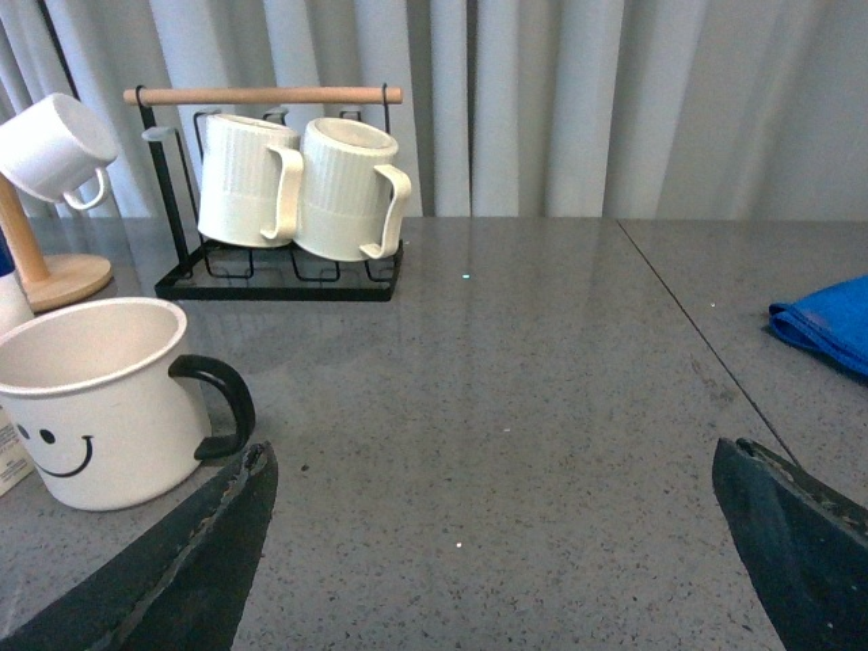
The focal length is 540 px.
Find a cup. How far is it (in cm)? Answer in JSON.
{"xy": [95, 400], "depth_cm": 24.8}
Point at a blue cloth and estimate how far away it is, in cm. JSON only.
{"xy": [829, 323], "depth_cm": 40.6}
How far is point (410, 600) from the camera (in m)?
0.244
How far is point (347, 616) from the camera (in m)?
0.238
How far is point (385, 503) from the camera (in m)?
0.293
